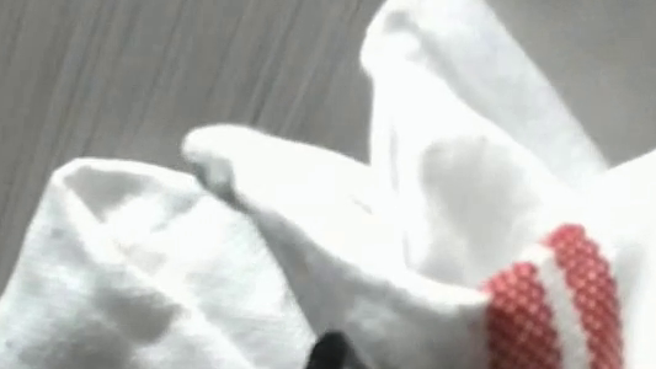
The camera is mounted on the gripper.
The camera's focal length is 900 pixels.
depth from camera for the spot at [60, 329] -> about 20 cm
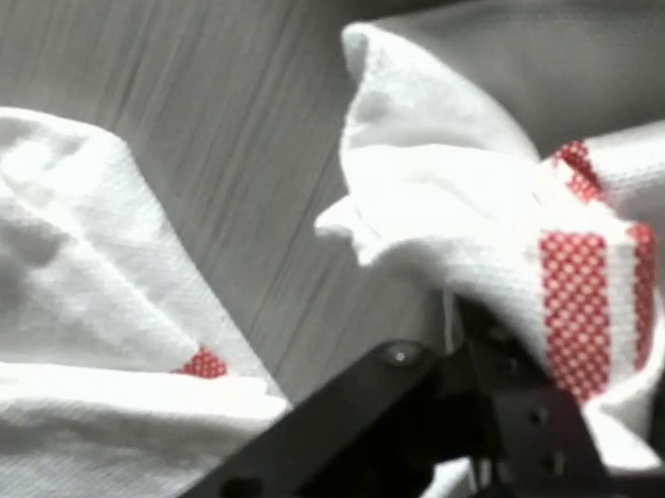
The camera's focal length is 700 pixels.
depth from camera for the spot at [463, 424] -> about 12 cm
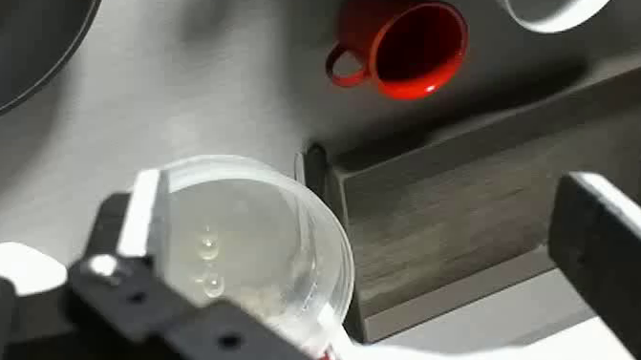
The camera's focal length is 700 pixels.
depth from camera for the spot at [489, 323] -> about 87 cm
